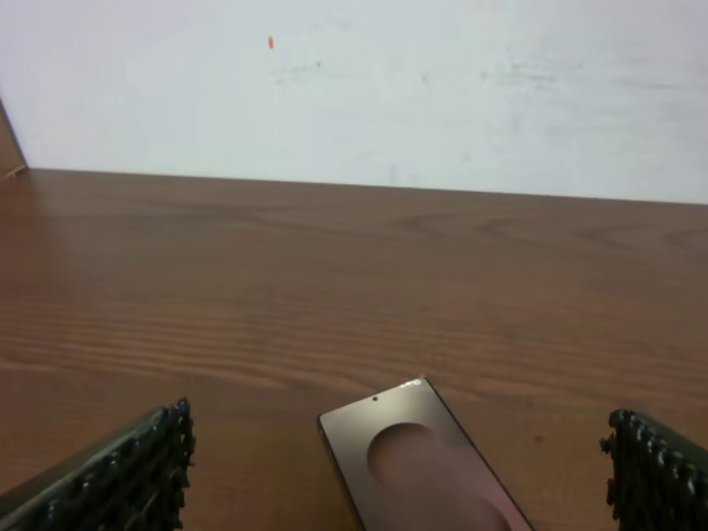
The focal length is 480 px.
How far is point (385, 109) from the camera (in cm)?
54.9
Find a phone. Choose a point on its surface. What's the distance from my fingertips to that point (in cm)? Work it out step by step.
Where the fingertips would meet: pixel (407, 436), depth ≈ 9.5 cm
Phone: pixel (419, 481), depth ≈ 25.5 cm
Forward = object depth − fingertip depth = 25.5 − 9.5 = 16.0 cm
Right of the fingertips ≈ 0.5 cm
Down from the fingertips ≈ 8.1 cm
Straight-line distance = √(forward² + right² + down²) = √(16.0² + 0.5² + 8.1²) = 17.9 cm
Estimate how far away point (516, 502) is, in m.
0.259
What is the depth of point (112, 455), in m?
0.074
